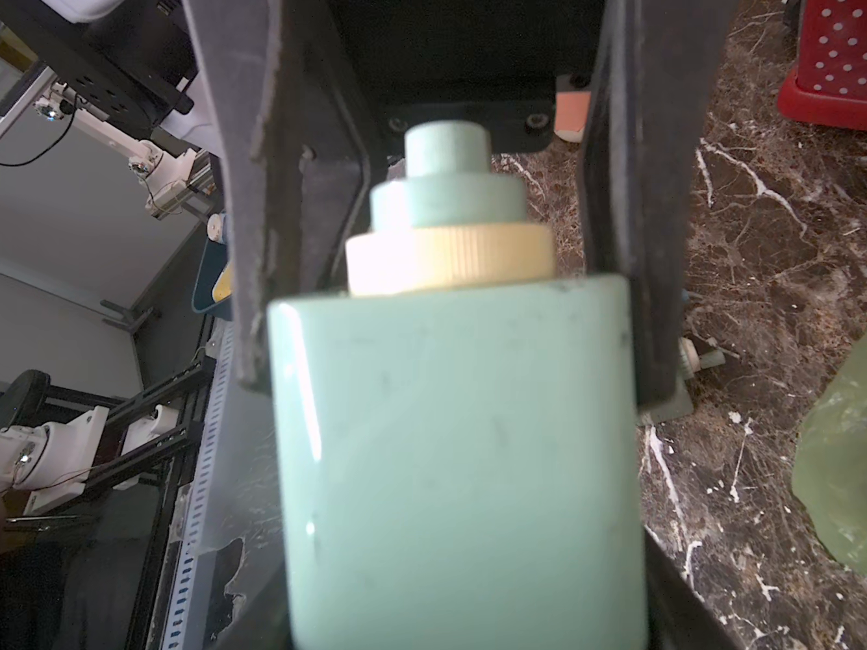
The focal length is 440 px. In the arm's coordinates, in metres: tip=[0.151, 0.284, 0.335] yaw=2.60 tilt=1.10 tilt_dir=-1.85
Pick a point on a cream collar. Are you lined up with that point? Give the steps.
Cream collar: at (452, 254)
Spot straight below the gripper: (475, 539)
Error right in the image ≈ 0.023 m (as if seen from straight overhead; perspective puts the point's pixel left of the landing spot)
Error up in the image ≈ 0.027 m
Image right, in the arm's axes = (cos(yaw), sin(yaw)) = (cos(2.60), sin(2.60)) = (-0.857, 0.516)
Image up, in the arm's axes = (-sin(yaw), cos(yaw)) = (-0.516, -0.857)
Move = error right × image right + error up × image up = 0.023 × (-0.857, 0.516) + 0.027 × (-0.516, -0.857) = (-0.034, -0.011) m
Target = tip + move = (0.151, 0.284) + (-0.034, -0.011) = (0.117, 0.273) m
Distance to move = √((-0.034)² + (-0.011)²) = 0.036 m
Lined up (within 0.02 m)? 0.036 ≥ 0.02, so no
